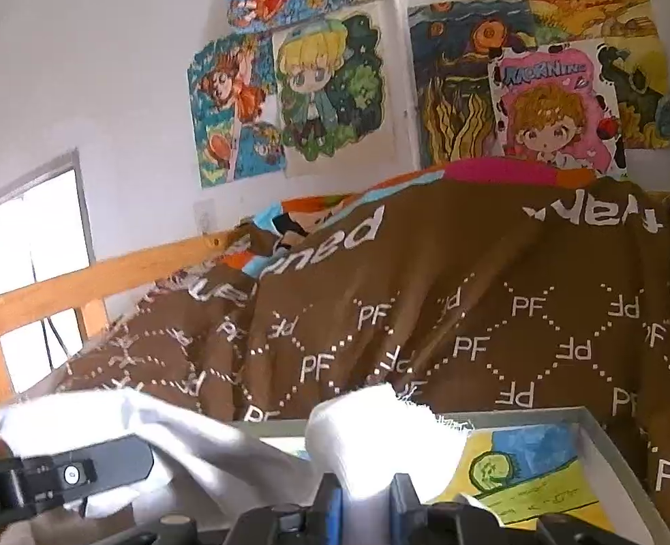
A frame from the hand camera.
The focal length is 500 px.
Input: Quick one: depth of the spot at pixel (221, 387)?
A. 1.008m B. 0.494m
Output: B
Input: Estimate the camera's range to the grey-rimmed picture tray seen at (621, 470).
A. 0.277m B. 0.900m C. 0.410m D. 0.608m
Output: A
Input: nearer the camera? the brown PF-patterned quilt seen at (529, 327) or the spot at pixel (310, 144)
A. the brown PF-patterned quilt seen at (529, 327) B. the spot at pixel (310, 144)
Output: A
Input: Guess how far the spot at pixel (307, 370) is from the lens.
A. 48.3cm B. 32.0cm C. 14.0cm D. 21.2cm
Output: A
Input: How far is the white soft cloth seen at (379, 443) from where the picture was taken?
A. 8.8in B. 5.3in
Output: B
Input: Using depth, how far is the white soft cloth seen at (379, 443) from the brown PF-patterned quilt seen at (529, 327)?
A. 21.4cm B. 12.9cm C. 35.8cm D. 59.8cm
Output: C
